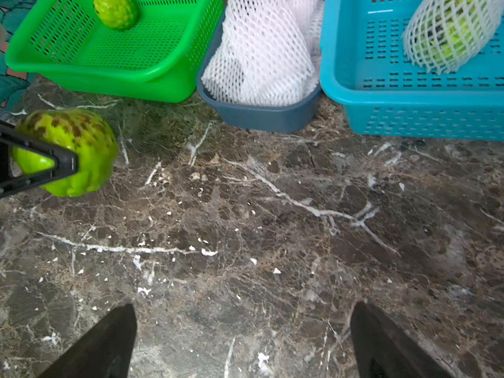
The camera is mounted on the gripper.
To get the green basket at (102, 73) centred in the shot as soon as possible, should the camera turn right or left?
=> left
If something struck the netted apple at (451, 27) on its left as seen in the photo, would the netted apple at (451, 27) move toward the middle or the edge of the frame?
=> the edge
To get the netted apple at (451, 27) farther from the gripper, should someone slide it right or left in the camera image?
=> right
